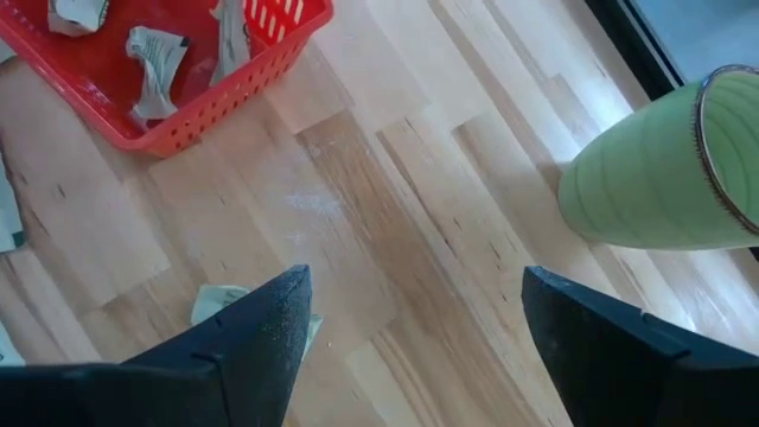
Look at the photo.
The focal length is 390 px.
The answer for where the green cup is vertically in the image relative to the red basket seen at (85, 65) is down.
Horizontally in the image, the red basket seen at (85, 65) is, relative to the green cup, to the left.
